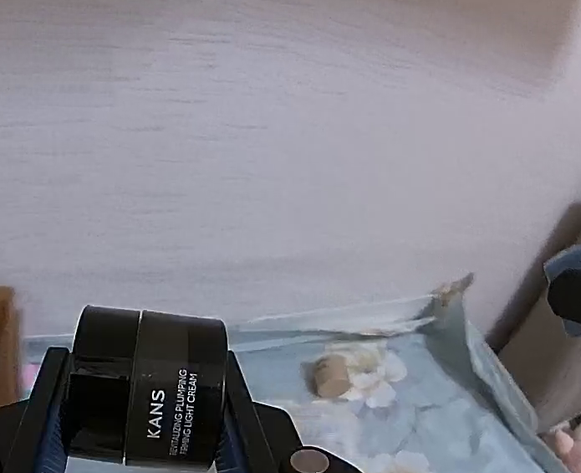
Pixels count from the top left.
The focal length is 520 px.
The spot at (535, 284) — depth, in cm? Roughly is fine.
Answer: Approximately 70 cm.
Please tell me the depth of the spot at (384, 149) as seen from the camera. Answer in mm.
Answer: Looks like 438 mm.
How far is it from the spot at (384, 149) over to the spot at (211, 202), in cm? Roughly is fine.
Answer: About 16 cm apart.
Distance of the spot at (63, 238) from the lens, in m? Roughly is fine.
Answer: About 0.36 m from the camera.
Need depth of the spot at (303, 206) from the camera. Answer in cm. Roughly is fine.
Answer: 44 cm, roughly.
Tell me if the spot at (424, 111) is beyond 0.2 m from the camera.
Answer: Yep.
